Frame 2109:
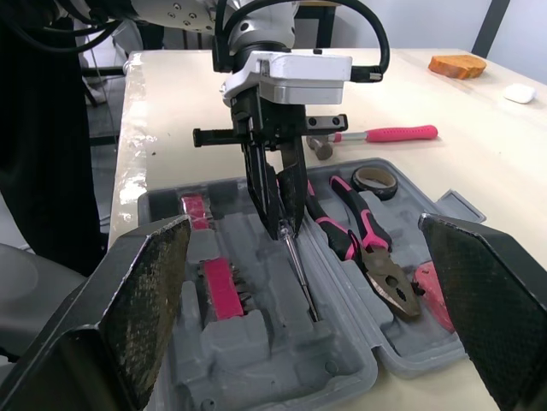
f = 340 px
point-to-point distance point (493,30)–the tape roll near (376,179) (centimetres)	70.5
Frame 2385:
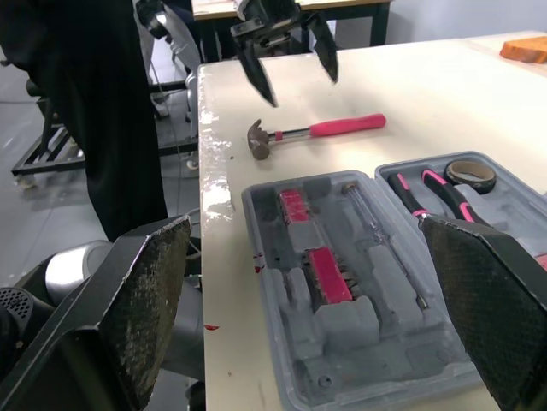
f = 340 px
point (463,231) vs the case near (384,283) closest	point (463,231)
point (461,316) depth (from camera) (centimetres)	8.1
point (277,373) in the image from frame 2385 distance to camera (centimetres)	18.3
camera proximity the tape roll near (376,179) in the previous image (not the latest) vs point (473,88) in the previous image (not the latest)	tape roll near (376,179) in the previous image (not the latest)
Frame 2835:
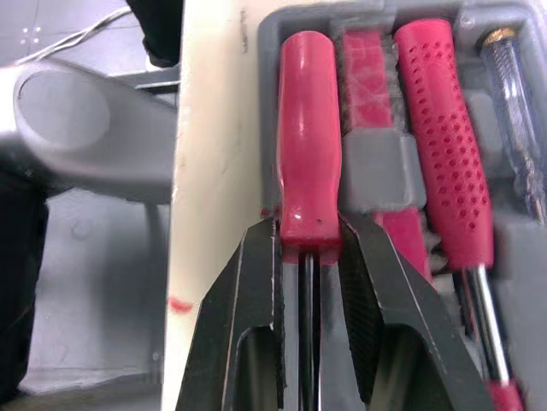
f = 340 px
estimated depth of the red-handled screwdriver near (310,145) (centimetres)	10.2
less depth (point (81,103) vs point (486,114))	point (486,114)
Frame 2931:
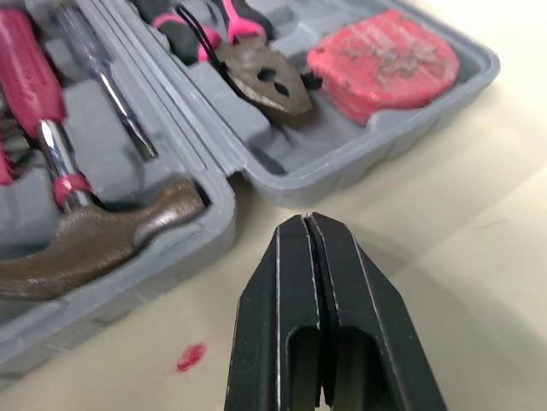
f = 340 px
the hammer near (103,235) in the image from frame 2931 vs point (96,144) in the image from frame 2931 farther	point (96,144) in the image from frame 2931
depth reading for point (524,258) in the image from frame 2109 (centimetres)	6.7
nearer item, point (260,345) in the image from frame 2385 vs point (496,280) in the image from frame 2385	point (496,280) in the image from frame 2385
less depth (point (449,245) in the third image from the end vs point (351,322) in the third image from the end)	point (449,245) in the third image from the end
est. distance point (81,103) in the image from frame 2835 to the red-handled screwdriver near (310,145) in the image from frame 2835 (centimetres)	21.3
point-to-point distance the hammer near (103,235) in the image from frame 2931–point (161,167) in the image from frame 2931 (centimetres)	3.2
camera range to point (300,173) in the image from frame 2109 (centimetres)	24.0
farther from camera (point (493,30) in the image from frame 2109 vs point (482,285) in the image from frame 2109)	point (493,30) in the image from frame 2109
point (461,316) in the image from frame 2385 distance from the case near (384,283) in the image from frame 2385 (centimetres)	14.8
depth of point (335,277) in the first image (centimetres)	22.6
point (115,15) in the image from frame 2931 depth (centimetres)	16.8
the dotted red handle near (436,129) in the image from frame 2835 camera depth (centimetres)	12.1
